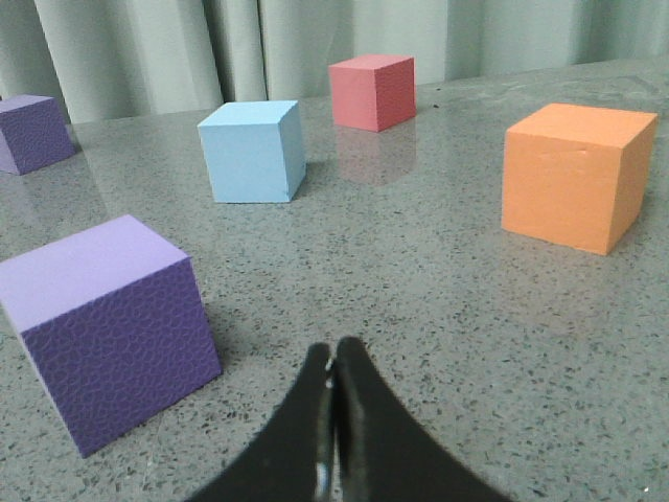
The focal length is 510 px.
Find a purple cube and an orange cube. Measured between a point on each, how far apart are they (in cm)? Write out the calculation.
Purple cube: pixel (102, 303), depth ~ 18.2 cm
Orange cube: pixel (577, 161), depth ~ 26.4 cm
Gap in the image plane ~ 21.5 cm
Depth gap = 26.4 - 18.2 = 8.2 cm
Distance = sqrt(gap in the image plane**2 + depth gap**2) = sqrt(21.5**2 + 8.2**2) = 23.0 cm
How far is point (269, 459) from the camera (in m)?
0.070
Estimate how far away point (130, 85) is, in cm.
68.1
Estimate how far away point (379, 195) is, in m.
0.377
